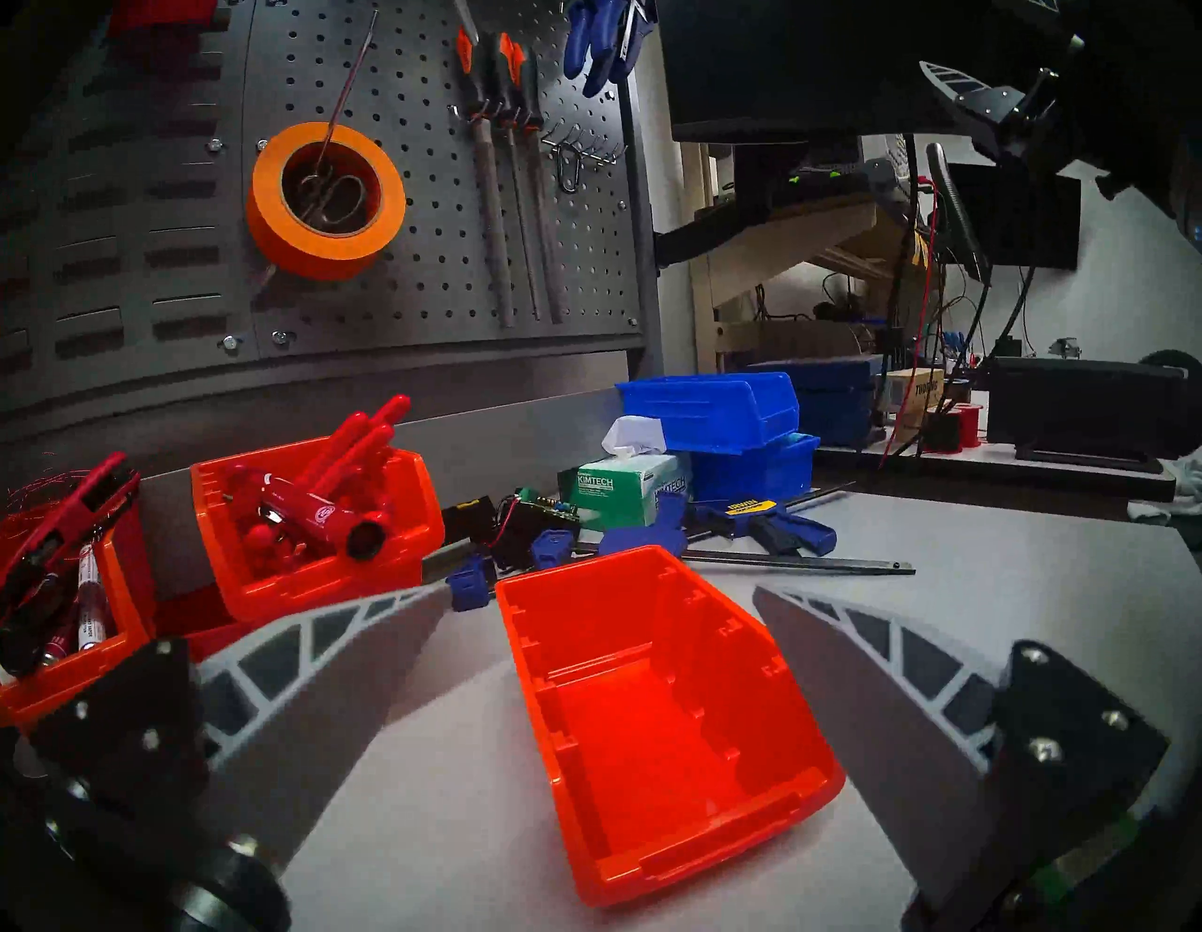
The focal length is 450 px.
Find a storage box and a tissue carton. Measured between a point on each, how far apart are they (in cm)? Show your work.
Storage box: at (656, 730), depth ≈ 23.1 cm
Tissue carton: at (625, 488), depth ≈ 48.2 cm
Difference across the image ≈ 11.6 cm
Depth difference = 48.2 - 23.1 = 25.1 cm
Total distance = √(difference across the image² + depth difference²) = √(11.6² + 25.1²) = 27.7 cm
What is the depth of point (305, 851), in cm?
16.3
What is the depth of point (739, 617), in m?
0.201
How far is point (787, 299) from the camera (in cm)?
125.2
